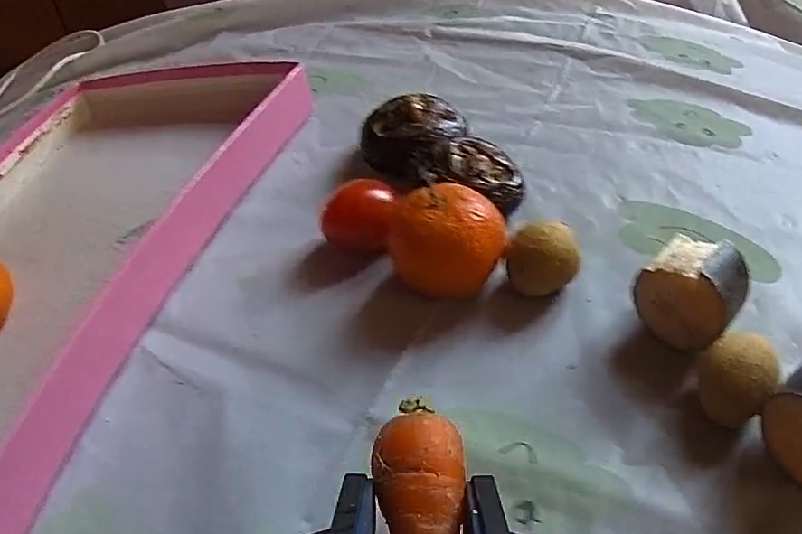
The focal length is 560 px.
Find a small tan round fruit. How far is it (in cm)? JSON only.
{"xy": [542, 258], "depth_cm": 17.4}
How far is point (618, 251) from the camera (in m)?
0.197
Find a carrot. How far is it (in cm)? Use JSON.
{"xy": [417, 463], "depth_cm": 11.5}
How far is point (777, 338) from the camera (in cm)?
16.4
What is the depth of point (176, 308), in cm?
20.1
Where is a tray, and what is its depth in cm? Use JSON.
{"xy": [95, 263], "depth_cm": 22.0}
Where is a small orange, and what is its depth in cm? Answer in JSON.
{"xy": [447, 234], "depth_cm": 16.9}
